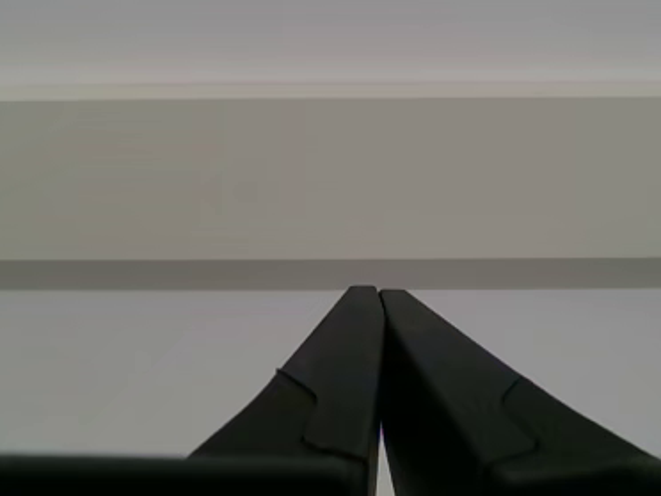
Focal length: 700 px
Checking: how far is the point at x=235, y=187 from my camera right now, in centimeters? 43.0 cm.
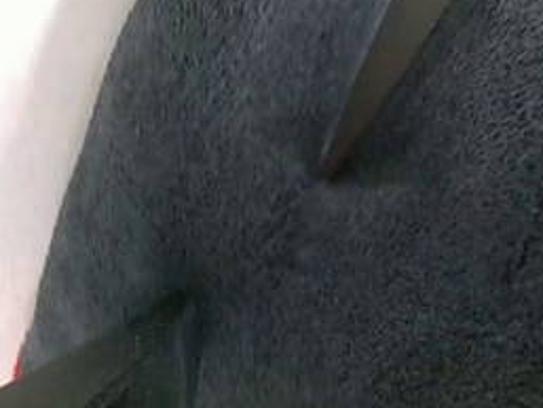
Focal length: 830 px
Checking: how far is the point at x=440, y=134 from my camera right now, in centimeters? 10.3 cm.
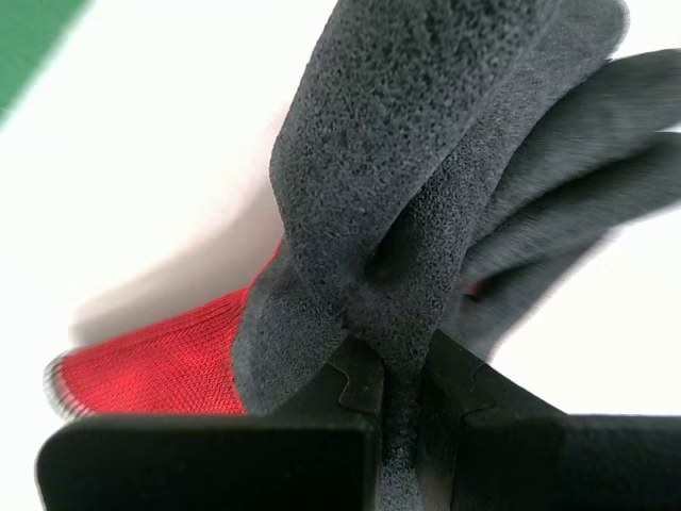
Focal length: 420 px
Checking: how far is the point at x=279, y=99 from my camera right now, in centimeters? 12.5 cm.
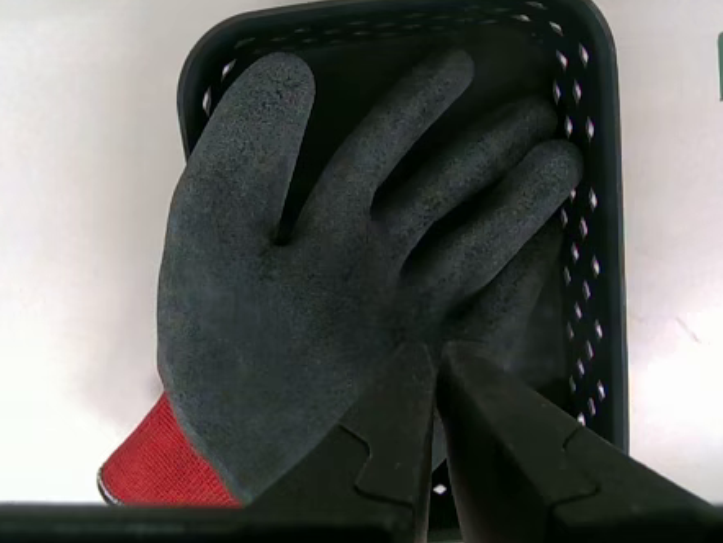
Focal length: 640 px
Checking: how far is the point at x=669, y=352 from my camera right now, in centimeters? 27.5 cm.
